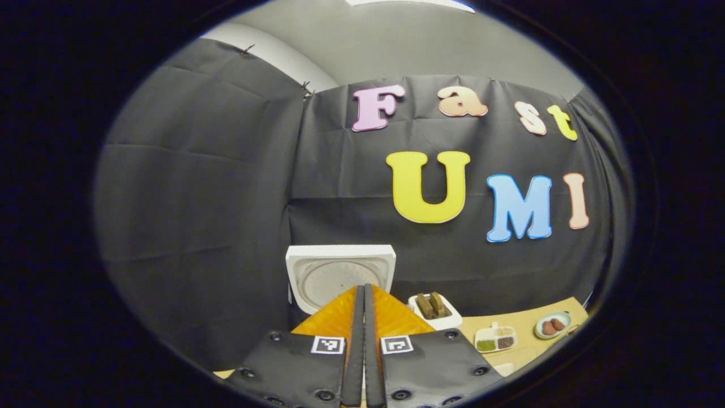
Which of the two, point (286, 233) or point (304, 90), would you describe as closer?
point (286, 233)

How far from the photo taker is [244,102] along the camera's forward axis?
63.8 centimetres

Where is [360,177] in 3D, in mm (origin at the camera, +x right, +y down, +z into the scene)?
(-11, -152, 828)

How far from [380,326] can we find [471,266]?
750 millimetres

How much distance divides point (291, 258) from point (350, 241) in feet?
1.519

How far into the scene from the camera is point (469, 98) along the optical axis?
0.664 m

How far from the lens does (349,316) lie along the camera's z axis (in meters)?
0.096

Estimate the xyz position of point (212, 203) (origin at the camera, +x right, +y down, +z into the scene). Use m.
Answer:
(-0.628, -0.016, 0.561)

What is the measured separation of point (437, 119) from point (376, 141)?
0.336 meters

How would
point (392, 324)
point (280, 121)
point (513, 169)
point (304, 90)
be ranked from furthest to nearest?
point (304, 90) → point (280, 121) → point (513, 169) → point (392, 324)

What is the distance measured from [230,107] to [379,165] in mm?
822

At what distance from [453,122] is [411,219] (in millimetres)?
565

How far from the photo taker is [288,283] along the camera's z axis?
0.863 m

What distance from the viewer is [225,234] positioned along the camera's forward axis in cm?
60.8

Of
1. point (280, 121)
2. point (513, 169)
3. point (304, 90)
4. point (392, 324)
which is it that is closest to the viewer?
point (392, 324)

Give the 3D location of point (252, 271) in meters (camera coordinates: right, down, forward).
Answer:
(-0.527, 0.352, 0.700)

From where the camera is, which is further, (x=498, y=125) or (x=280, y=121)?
(x=280, y=121)

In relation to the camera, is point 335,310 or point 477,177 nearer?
point 335,310

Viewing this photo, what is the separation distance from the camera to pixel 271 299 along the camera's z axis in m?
0.744

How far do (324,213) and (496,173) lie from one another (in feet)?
2.733

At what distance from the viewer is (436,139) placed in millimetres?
723

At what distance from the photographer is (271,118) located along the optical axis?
82.0cm

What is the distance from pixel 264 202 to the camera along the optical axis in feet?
2.646
